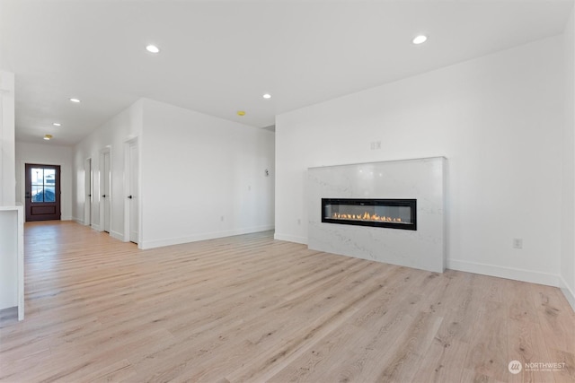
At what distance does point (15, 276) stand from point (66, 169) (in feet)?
31.2

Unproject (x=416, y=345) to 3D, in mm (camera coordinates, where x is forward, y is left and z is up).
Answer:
(1690, -839, -1005)

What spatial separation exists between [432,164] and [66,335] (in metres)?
3.98

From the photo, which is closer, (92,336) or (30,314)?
(92,336)

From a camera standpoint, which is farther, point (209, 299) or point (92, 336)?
point (209, 299)

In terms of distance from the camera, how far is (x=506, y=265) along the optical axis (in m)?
3.01

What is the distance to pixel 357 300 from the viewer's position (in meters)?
2.38

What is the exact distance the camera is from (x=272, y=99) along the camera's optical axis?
4.62m

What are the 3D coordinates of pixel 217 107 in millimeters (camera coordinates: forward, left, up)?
(5051, 1353, 1641)

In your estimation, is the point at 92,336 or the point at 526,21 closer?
the point at 92,336

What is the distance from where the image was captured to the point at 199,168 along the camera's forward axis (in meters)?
5.44

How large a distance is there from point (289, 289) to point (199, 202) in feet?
11.2

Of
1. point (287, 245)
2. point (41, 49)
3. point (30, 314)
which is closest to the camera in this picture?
point (30, 314)

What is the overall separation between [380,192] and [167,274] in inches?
121

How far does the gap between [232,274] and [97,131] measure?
6462 millimetres

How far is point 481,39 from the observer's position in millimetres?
2801

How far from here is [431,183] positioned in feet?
11.0

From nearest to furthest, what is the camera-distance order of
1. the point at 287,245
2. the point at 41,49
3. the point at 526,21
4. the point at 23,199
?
the point at 526,21
the point at 41,49
the point at 287,245
the point at 23,199

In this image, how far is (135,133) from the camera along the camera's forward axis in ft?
16.0

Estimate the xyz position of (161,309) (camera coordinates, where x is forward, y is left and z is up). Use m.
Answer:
(2.21, 1.07, -1.01)

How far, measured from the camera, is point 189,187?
5262 millimetres

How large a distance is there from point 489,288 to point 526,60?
2.56 meters

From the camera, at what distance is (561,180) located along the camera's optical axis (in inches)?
107
